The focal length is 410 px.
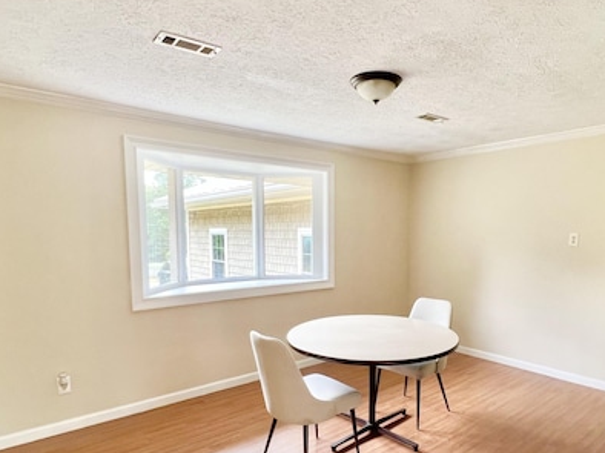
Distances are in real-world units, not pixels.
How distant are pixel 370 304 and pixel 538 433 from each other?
90.4 inches

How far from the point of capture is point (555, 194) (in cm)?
359

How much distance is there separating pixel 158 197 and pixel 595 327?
390cm

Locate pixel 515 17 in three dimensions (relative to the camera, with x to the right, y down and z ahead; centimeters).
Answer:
(87, -83, 167)

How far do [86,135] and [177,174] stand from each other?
75 cm

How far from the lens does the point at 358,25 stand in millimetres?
1810

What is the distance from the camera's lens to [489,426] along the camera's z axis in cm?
269

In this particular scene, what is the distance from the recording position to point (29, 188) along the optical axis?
2.88 meters

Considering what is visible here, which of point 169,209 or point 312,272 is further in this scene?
point 312,272

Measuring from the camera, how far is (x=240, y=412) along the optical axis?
3.13 meters

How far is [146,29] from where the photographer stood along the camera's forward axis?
6.44ft

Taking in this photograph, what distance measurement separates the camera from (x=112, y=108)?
314 centimetres

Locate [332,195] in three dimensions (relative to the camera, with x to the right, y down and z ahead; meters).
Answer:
(0.34, -0.29, 4.29)

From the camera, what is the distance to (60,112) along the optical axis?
3.00 meters

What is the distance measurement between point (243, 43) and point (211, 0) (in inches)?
14.3

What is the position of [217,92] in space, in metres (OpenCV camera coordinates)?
(-0.51, -0.81, 2.78)

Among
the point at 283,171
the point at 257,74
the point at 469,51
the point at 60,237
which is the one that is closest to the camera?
the point at 469,51

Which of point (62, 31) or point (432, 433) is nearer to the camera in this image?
point (62, 31)

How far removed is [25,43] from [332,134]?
89.8 inches

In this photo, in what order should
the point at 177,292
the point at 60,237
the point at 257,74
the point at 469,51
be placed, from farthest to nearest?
the point at 177,292
the point at 60,237
the point at 257,74
the point at 469,51

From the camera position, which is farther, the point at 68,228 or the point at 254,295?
the point at 254,295

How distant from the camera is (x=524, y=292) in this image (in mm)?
3807

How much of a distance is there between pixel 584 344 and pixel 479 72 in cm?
267
